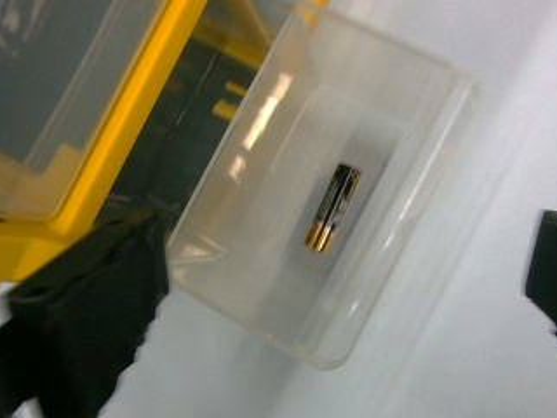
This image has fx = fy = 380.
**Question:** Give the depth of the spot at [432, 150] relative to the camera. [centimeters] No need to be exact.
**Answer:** 13 cm.

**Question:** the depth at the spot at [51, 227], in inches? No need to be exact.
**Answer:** 5 in.

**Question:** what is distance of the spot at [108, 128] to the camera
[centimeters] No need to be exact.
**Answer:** 14 cm.

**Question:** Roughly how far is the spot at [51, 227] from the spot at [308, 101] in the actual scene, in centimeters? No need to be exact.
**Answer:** 16 cm.

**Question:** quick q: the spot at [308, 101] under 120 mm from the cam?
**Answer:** No.

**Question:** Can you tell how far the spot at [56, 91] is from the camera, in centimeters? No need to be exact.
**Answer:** 12 cm.

